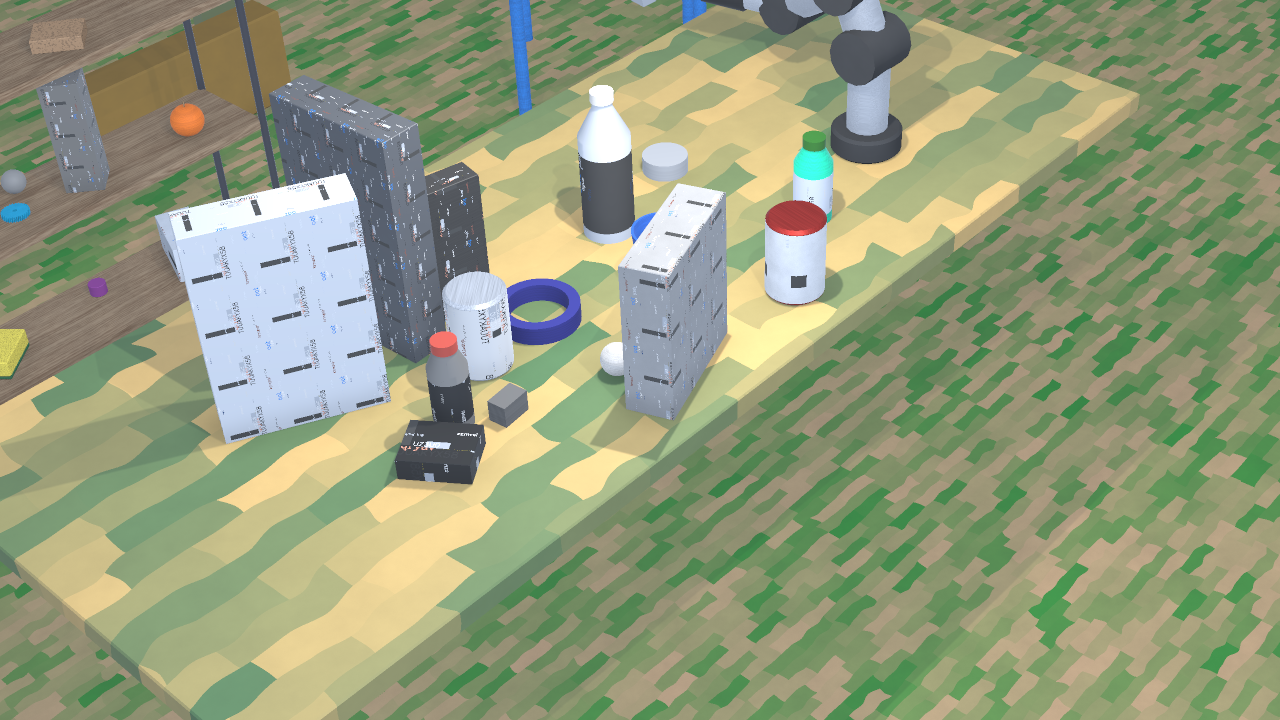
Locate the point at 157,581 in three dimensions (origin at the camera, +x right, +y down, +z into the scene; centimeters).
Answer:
(-49.8, 22.9, 178.0)

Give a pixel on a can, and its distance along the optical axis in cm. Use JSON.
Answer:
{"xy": [795, 252], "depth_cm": 205.5}

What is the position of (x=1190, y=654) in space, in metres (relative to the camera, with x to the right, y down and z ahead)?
(0.794, 0.425, 2.488)

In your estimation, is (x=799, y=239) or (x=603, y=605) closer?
(x=799, y=239)

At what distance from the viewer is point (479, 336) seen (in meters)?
1.972

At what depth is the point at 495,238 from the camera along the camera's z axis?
7.376 feet

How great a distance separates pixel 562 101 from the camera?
99.20 inches

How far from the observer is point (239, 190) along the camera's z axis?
11.703 feet

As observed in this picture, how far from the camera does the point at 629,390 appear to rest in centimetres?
194.6

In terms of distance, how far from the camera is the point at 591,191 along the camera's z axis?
2.185 m

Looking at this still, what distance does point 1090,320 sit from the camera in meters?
3.112

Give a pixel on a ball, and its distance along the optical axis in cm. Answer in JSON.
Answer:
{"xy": [613, 359], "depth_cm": 198.8}

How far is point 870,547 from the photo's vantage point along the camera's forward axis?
8.804 ft

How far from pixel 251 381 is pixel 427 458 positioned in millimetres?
219

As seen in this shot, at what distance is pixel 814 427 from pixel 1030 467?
1.186 feet

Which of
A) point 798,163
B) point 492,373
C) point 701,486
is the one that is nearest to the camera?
point 492,373

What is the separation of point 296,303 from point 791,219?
1.951ft

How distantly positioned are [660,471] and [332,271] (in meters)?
0.419

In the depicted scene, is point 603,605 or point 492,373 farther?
point 603,605
